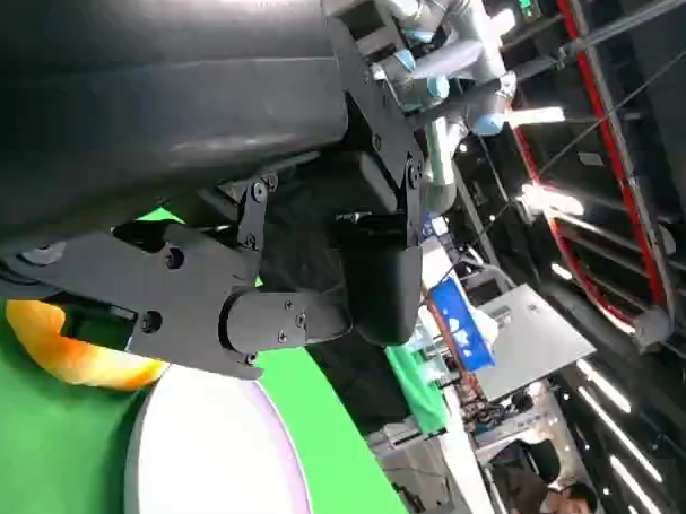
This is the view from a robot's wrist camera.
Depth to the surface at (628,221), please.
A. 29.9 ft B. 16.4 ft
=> B
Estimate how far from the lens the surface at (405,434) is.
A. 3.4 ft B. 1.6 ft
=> A
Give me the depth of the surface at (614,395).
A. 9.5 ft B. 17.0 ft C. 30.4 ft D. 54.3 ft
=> B
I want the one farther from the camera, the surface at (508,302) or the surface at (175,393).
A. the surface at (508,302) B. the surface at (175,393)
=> A
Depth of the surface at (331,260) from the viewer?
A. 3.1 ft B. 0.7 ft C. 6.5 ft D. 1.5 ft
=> A
